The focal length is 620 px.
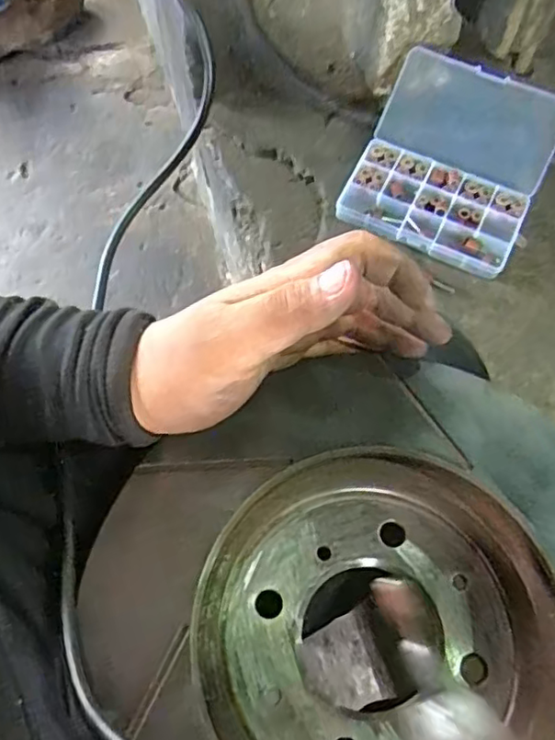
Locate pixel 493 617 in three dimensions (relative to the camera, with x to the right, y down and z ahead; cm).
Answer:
(10.2, 11.7, 29.1)

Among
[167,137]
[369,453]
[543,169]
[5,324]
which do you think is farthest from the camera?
[167,137]

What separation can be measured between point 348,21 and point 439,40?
0.096m

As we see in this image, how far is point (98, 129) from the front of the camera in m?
0.966

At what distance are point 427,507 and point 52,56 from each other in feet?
3.338

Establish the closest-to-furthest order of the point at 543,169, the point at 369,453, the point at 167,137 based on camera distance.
the point at 369,453 < the point at 543,169 < the point at 167,137

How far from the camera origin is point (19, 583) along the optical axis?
0.255m

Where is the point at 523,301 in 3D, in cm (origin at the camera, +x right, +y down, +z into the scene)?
(22.9, -6.4, 58.2)

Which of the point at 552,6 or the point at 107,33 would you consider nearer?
the point at 552,6

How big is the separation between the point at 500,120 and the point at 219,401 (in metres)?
0.537

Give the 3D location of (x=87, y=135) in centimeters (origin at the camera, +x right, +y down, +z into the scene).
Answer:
(-29.5, -36.3, 96.6)

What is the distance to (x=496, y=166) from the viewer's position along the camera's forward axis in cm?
62.8

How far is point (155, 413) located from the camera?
239mm

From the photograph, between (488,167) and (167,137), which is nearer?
(488,167)

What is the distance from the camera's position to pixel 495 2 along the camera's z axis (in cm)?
62.3

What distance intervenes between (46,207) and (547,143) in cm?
68.4

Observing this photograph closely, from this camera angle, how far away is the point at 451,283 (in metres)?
0.595

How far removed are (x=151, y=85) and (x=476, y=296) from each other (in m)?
0.680

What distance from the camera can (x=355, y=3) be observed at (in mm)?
630

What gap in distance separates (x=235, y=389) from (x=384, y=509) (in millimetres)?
126

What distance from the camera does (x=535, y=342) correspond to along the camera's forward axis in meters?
0.564

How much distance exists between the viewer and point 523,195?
0.615 metres

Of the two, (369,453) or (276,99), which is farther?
(276,99)
